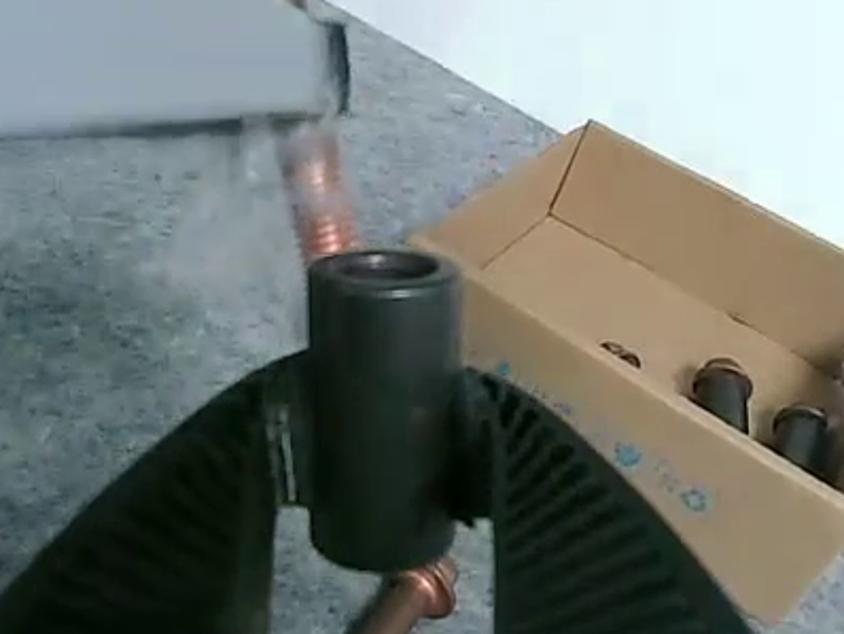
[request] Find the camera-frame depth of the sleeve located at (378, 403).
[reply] 110 mm
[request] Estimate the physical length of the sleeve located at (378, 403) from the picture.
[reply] 39 mm
